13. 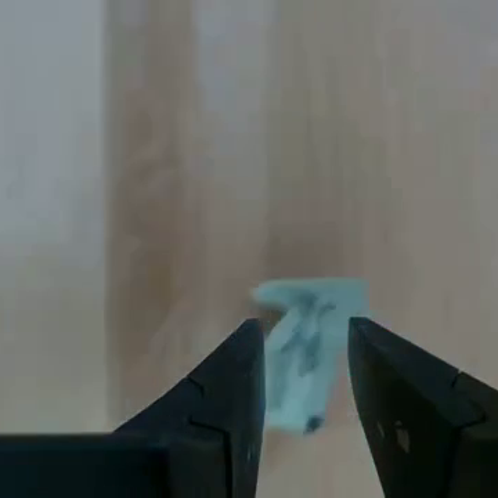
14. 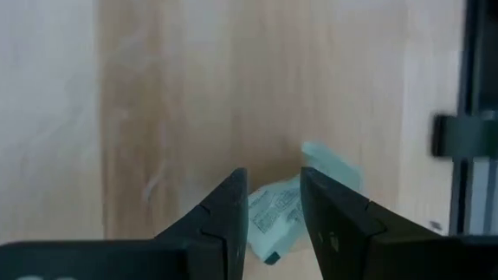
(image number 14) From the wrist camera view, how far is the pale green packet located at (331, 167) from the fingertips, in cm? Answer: 3.4 cm.
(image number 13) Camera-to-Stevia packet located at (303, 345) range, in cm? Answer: It's 13.3 cm away.
